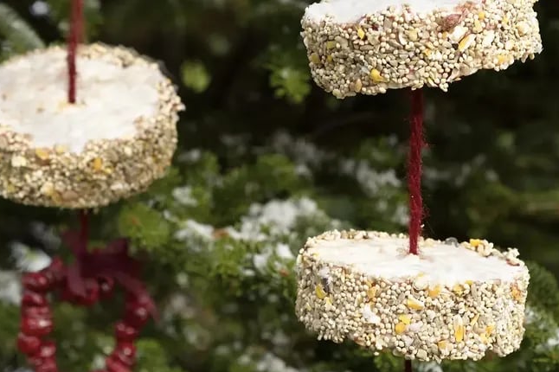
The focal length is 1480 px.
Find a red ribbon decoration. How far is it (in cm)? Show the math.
Pixel: (104, 270)
Edges: (63, 240), (157, 309)
Size in pixels = √((157 - 63)² + (309 - 240)²) = 117 px
Physical size ≈ 4.7 cm
Depth = focal length × physical size / size in pixels = 1480 × 4.7 / 117 = 59.5 cm
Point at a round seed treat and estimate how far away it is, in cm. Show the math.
Pixel: (412, 295)
Edges: (298, 281), (523, 309)
Size in pixels = √((523 - 298)² + (309 - 281)²) = 227 px
Physical size ≈ 7.3 cm
Depth = focal length × physical size / size in pixels = 1480 × 7.3 / 227 = 47.6 cm
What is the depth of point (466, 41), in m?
0.464
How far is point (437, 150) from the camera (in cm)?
76.3
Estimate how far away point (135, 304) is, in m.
0.598
